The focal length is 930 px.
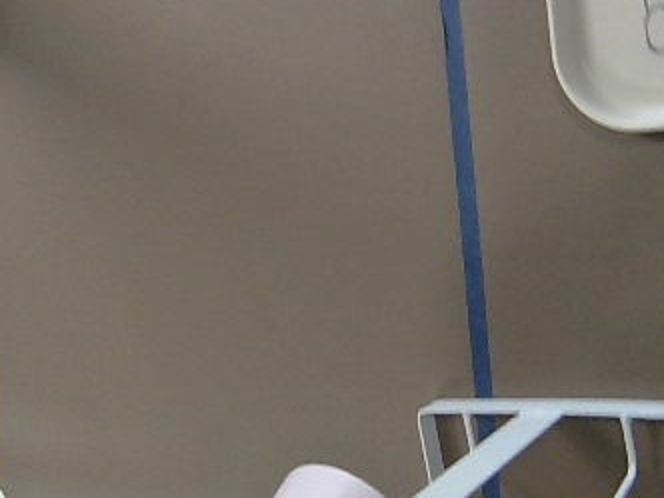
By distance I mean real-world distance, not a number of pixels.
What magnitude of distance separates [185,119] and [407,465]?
22.8cm

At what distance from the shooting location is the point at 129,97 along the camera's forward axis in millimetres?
554

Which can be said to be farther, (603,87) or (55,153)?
(55,153)

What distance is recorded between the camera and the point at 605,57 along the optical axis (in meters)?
0.386

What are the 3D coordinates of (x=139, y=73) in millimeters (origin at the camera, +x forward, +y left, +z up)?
(546, 114, 104)

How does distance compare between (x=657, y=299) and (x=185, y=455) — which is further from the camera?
(x=185, y=455)

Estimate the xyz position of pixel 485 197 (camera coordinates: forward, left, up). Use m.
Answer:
(0.432, -0.071, 0.024)

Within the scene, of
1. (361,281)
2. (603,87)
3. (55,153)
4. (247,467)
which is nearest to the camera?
(603,87)

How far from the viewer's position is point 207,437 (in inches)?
22.41

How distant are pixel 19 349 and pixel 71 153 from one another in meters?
0.159

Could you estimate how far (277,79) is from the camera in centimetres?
48.9

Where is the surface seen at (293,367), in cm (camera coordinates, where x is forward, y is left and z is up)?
(52.0, 2.2, -6.6)

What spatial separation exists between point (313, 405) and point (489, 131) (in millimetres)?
187

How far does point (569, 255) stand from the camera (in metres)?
0.414

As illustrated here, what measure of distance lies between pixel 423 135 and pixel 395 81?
30mm

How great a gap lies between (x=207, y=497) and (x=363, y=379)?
152mm

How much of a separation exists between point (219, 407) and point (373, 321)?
0.426ft

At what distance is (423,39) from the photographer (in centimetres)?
43.5

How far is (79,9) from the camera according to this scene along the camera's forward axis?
56.4 cm

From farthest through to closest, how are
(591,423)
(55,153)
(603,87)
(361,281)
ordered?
(55,153) > (361,281) > (591,423) > (603,87)

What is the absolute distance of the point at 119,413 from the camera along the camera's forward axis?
61.2 cm

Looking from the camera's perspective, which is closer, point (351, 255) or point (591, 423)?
point (591, 423)

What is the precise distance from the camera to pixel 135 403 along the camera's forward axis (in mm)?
602
